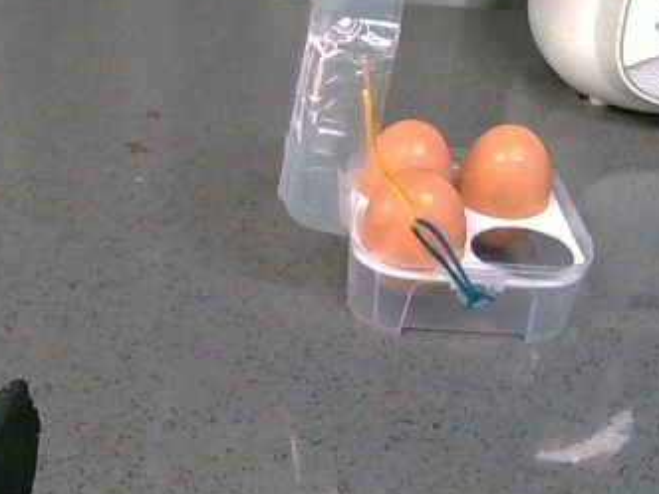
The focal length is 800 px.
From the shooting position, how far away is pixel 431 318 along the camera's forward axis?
329 mm

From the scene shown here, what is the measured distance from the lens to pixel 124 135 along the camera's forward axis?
1.560 feet

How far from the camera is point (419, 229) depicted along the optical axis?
31.5 cm

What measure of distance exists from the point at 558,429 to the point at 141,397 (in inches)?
6.04

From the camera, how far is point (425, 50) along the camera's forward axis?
25.60 inches

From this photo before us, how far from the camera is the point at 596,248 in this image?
40.4 cm

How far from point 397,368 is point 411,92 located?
299 mm

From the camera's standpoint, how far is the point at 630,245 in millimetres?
410

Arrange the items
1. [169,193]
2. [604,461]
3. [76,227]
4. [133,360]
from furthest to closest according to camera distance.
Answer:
[169,193] → [76,227] → [133,360] → [604,461]

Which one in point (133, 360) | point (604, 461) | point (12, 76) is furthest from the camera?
point (12, 76)

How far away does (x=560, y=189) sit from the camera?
14.65 inches

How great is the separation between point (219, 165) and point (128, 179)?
53 millimetres

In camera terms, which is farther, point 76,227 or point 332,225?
point 76,227

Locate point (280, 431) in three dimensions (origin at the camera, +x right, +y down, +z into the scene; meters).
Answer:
(-0.018, 0.066, 0.282)

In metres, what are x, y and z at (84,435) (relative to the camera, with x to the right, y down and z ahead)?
(-0.086, 0.066, 0.273)

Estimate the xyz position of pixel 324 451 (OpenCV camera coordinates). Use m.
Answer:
(-0.002, 0.071, 0.276)

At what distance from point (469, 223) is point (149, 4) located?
0.474 metres

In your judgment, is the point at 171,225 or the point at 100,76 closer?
the point at 171,225

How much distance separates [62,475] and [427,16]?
0.584 meters

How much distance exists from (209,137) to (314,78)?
182mm

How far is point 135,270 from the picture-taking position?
1.173 ft

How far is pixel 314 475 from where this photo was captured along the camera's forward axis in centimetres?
26.6

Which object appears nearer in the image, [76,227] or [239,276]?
[239,276]
